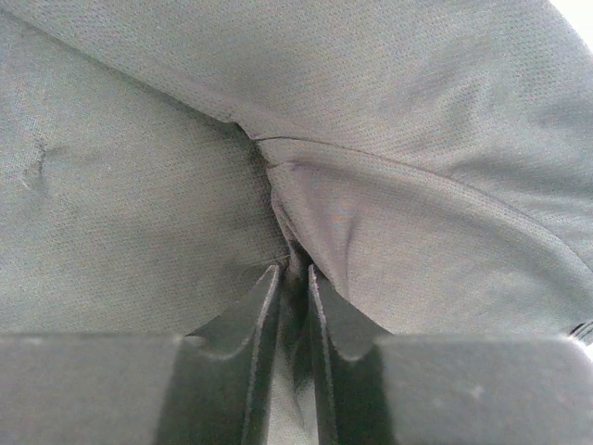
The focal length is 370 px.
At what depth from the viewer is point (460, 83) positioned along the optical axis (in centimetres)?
13.4

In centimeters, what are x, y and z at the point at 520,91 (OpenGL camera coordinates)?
(8.6, 5.2, -13.9)

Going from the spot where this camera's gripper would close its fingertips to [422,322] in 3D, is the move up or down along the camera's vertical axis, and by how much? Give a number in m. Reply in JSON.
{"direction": "down", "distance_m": 0.026}

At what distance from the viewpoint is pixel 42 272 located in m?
0.139

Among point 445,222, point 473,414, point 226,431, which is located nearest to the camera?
point 473,414

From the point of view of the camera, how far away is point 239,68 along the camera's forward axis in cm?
12.3

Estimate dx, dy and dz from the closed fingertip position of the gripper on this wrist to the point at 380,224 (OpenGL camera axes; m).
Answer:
(0.036, 0.020, -0.003)

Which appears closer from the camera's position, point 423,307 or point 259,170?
point 259,170

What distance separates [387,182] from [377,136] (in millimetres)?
18

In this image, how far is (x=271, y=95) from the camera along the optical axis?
0.419 feet

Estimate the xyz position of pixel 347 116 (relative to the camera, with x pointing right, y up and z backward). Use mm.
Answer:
(19, 40, -133)

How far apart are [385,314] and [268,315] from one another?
0.086 m

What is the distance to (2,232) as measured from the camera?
0.432ft

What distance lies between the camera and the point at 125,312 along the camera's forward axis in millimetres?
150

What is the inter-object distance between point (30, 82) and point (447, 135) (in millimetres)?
146

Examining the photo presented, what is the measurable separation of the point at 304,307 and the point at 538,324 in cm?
12.4

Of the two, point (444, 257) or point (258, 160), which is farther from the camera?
point (444, 257)

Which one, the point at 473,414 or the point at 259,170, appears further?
the point at 259,170

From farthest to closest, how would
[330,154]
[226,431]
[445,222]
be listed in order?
[445,222] > [330,154] > [226,431]

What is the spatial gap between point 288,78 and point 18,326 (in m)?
0.145

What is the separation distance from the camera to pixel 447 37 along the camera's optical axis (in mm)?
128

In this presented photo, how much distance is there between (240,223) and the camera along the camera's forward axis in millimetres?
143

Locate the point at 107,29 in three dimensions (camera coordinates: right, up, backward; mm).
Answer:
(-59, 61, -112)

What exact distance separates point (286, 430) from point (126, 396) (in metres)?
0.176

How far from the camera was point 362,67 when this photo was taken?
0.422ft

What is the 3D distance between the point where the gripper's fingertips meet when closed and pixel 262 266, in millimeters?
13

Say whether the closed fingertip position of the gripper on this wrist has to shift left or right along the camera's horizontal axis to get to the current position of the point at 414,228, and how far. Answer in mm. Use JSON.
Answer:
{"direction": "right", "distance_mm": 52}
